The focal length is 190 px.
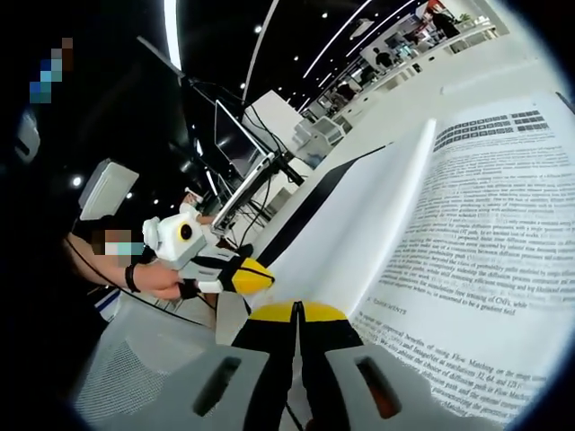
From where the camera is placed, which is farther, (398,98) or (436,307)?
(398,98)

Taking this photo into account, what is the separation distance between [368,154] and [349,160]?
0.255 feet

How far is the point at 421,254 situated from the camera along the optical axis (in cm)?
8.6

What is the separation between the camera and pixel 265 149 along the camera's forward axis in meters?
0.504

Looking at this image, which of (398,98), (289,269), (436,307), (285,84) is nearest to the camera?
(436,307)

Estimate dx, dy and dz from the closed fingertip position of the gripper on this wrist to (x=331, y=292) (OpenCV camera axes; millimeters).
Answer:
(23, -9, 4)

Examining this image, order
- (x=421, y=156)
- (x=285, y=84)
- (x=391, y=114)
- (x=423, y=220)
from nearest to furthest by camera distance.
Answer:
(x=423, y=220), (x=421, y=156), (x=391, y=114), (x=285, y=84)

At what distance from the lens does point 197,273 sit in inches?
8.88

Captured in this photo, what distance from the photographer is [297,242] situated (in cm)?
26.1

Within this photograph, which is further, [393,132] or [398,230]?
[393,132]

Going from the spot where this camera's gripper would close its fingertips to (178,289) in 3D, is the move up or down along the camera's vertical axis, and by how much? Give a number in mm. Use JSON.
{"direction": "down", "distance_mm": 52}

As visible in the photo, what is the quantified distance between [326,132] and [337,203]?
322.7cm

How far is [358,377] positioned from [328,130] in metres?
3.392

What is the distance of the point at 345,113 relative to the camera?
253.8 centimetres

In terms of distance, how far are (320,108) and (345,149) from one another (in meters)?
5.010

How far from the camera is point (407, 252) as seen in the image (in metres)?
0.096

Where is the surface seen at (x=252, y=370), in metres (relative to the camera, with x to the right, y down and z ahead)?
(-0.014, 0.048, 0.046)

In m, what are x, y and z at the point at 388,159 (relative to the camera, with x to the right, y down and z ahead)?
(0.120, -0.078, 0.214)

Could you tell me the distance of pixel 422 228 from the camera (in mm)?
97

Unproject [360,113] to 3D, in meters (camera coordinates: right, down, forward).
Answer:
(0.938, -1.519, 2.296)

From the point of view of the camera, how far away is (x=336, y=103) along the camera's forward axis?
4.076 metres

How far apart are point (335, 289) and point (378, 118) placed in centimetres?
51.9

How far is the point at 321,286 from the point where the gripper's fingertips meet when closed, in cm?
2.7

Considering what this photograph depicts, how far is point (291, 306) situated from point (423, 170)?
0.485 ft

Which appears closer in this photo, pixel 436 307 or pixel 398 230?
pixel 436 307

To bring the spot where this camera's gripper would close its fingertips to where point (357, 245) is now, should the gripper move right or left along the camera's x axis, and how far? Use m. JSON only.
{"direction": "right", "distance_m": 0.046}

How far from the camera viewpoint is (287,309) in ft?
0.311
